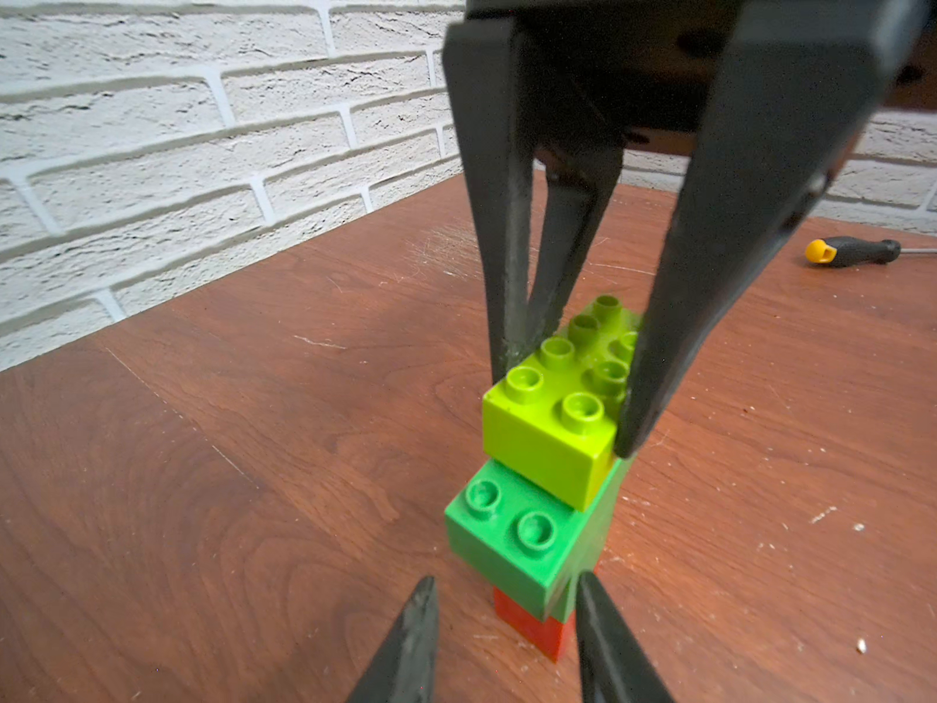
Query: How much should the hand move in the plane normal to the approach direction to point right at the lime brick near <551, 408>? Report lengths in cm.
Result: right 0.9 centimetres / up 3.7 centimetres
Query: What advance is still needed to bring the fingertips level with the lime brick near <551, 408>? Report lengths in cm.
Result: 1.6 centimetres
